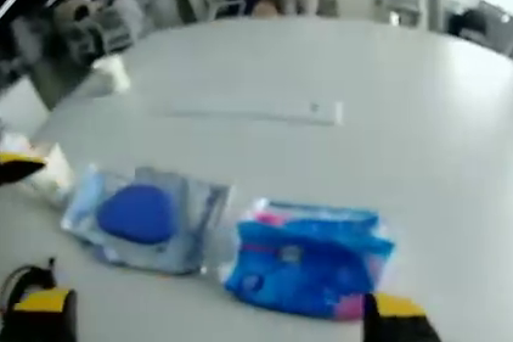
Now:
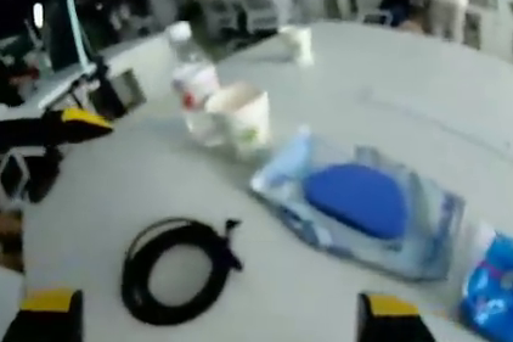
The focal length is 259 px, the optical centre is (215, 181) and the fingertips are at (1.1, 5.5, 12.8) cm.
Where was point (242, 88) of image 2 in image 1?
[44, 147]
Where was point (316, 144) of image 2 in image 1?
[105, 176]
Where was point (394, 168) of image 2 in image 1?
[166, 178]
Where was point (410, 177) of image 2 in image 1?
[181, 182]
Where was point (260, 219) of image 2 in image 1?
[72, 251]
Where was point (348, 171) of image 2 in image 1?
[127, 193]
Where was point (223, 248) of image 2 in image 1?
[51, 283]
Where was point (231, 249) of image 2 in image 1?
[54, 282]
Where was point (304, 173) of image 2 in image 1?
[97, 205]
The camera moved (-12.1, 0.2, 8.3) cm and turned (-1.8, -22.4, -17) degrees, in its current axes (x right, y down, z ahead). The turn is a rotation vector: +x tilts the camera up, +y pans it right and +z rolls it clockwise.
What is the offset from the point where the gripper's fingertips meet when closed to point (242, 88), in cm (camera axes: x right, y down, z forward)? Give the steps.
Same point in image 1: (44, 147)
Lens distortion: too large to triangulate
Depth by eye ≈ 30.6 cm
Right of the camera ≈ 3.4 cm
Down from the camera ≈ -11.6 cm
From the fingertips = (right, down, depth) - fingertips = (3.4, -11.6, 30.6) - (1.1, 5.5, 12.8) = (2.3, -17.1, 17.8) cm
Between the fingers? no
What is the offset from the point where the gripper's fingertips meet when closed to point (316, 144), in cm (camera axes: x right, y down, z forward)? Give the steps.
Same point in image 1: (105, 176)
Lens distortion: too large to triangulate
Depth by eye ≈ 28.4 cm
Right of the camera ≈ 11.8 cm
Down from the camera ≈ -4.4 cm
From the fingertips = (right, down, depth) - fingertips = (11.8, -4.4, 28.4) - (1.1, 5.5, 12.8) = (10.7, -9.9, 15.6) cm
Between the fingers? no
